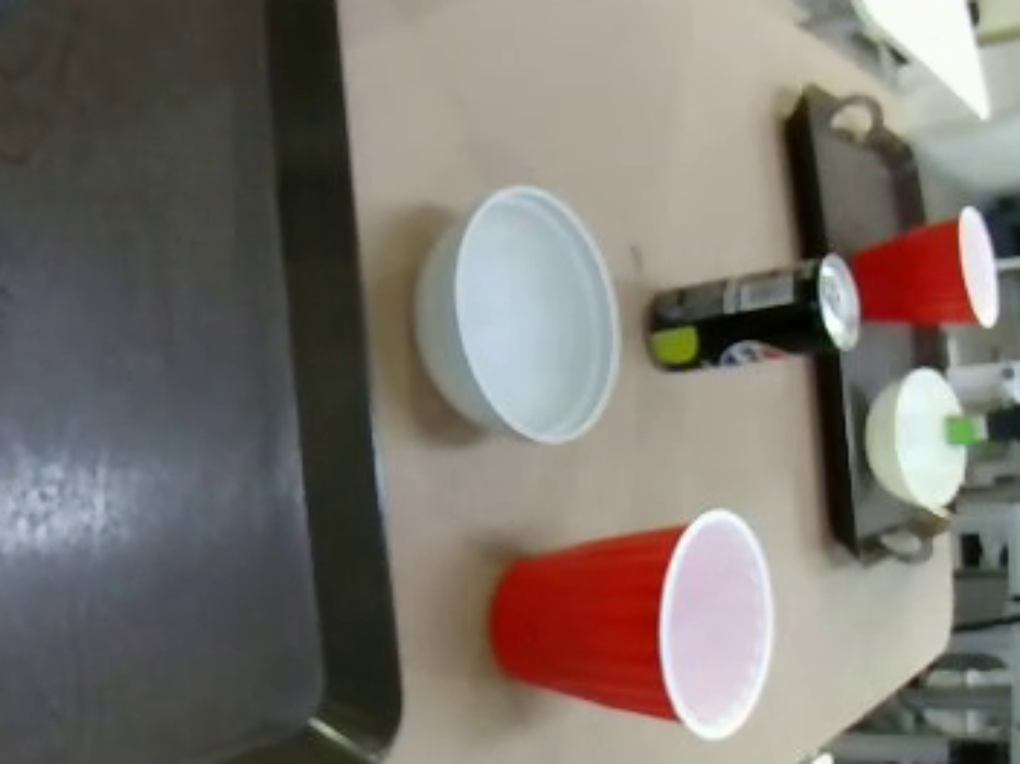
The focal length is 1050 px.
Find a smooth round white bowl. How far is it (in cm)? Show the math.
Position in the image: (515, 306)
Opposite edges: (517, 190), (517, 434)
Span in pixels = 434 − 190 = 244 px
Real span ≈ 11.2 cm
Distance from the camera = focal length × real span / span in pixels = 1050 × 11.2 / 244 = 48.2 cm
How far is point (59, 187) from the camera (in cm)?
33.9
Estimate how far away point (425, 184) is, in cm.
47.6
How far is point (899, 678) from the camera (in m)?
0.914
